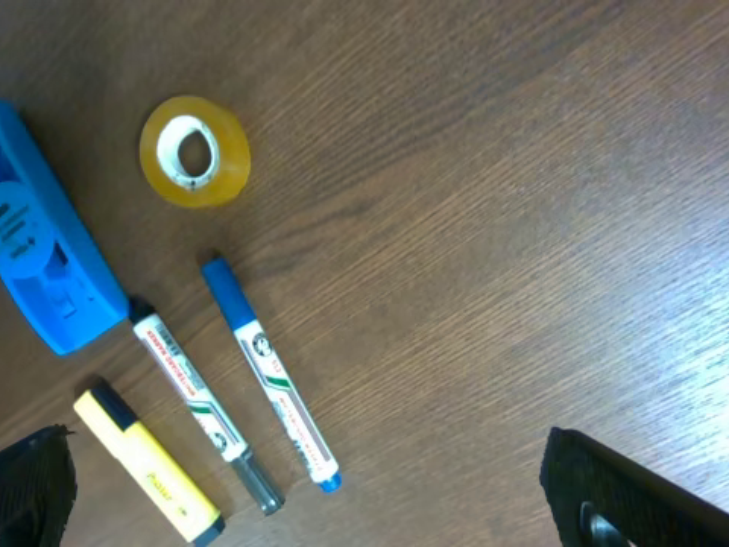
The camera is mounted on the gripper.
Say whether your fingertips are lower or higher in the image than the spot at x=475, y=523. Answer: Higher.
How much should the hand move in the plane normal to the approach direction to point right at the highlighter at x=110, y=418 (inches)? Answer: 4.8 inches left and 5.0 inches down.
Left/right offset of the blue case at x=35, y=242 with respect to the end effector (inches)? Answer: 6.1 inches left.
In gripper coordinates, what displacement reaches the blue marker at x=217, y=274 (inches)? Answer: 2.0 inches left, 1.6 inches down and 6.6 inches forward.
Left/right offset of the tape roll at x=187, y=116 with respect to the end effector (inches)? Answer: 2.5 inches left.
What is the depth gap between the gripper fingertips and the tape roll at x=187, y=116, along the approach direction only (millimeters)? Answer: 186 millimeters.
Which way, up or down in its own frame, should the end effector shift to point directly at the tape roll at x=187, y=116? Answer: Up.
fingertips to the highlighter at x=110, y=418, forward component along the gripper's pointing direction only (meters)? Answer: 0.155 meters.
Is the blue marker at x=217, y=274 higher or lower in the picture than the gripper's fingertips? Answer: Higher.
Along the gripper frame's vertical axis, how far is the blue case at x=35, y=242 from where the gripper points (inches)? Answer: 1.1 inches down.
